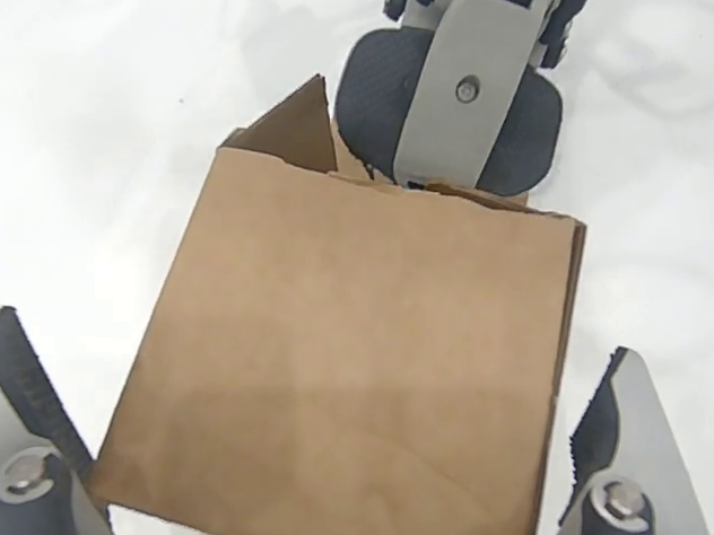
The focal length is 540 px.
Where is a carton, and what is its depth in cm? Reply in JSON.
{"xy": [344, 380], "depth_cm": 10.0}
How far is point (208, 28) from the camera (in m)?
0.245
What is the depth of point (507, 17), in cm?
11.3
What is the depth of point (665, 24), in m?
0.229
